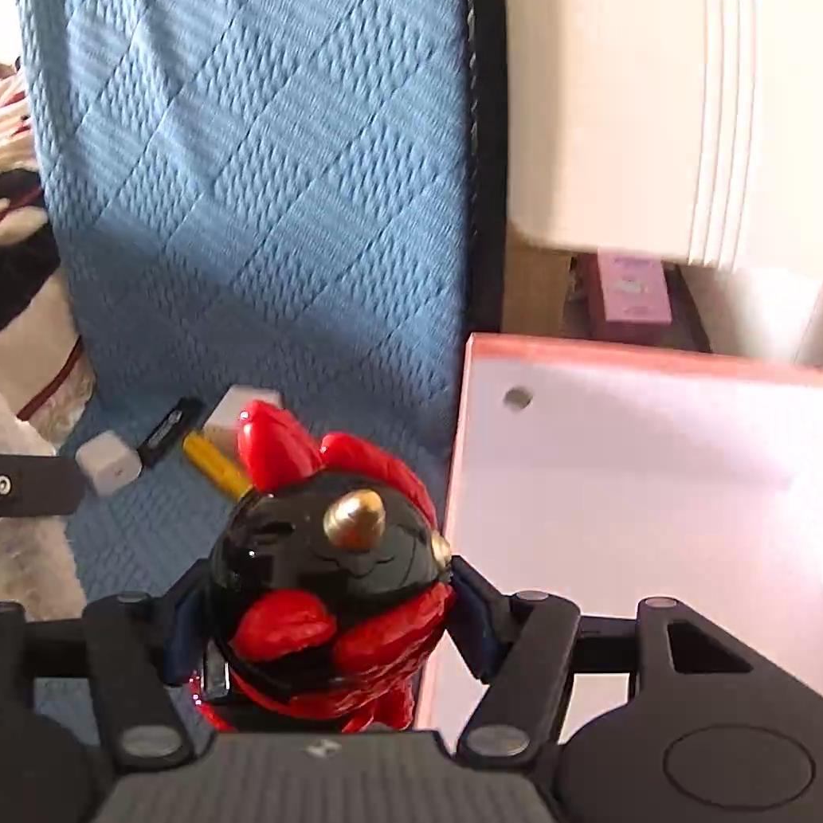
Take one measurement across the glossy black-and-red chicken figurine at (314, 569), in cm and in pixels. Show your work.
Actual span ≈ 4.3 cm
Edge pixels: (210, 563), (448, 577)
Span in pixels = √((448 − 210)² + (577 − 563)²) = 238 px
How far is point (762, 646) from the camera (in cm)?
29.5
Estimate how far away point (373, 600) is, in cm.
9.5
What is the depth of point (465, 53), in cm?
29.6
